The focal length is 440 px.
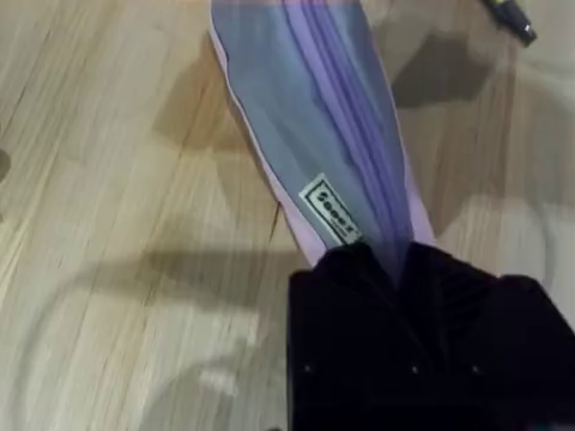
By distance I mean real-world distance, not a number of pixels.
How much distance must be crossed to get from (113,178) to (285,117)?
0.124m

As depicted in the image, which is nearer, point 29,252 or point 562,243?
point 29,252

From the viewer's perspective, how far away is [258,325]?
0.246 metres

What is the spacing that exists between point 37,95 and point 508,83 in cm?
30.4

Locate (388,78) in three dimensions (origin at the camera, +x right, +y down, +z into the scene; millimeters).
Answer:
(67, -90, 289)

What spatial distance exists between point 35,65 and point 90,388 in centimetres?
20.0

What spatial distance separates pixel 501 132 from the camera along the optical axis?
28.6 centimetres

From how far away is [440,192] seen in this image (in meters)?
0.273

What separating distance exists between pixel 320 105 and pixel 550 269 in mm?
183

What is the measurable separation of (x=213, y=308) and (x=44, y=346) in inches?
3.68

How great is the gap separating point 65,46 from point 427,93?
236mm

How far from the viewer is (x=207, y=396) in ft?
0.772

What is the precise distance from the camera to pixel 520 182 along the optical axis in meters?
0.279

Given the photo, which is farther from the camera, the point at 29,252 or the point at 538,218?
the point at 538,218

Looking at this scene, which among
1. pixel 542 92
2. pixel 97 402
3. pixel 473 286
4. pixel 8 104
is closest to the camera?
pixel 473 286

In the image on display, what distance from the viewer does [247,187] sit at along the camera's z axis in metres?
0.264

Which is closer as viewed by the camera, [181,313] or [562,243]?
[181,313]

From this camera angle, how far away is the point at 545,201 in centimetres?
27.7

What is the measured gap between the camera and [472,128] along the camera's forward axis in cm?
28.5

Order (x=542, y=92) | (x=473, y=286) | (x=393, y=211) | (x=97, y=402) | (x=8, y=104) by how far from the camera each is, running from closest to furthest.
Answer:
1. (x=473, y=286)
2. (x=393, y=211)
3. (x=97, y=402)
4. (x=8, y=104)
5. (x=542, y=92)

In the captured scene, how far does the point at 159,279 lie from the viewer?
0.814 feet

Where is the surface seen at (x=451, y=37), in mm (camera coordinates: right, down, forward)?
(111, -121, 300)

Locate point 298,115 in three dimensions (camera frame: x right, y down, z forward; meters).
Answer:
(0.005, -0.044, 0.192)
